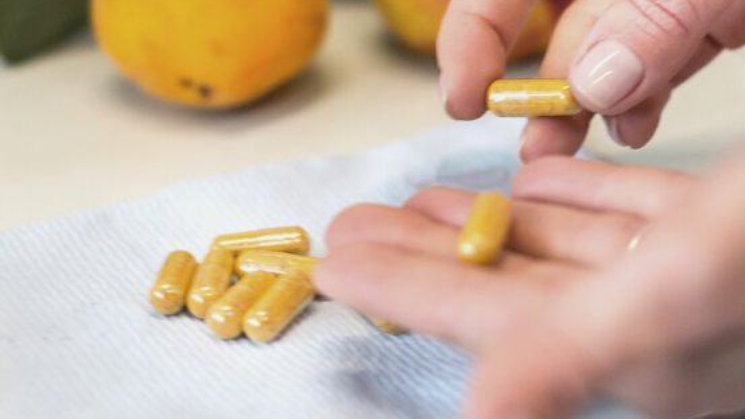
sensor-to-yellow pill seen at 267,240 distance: 47.1 centimeters
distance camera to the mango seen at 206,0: 53.8 centimeters
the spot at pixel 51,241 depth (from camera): 47.6 centimeters
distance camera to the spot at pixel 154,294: 45.0 centimeters
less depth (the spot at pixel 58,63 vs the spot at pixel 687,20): the spot at pixel 687,20
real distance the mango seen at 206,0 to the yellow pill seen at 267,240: 9.4 centimeters
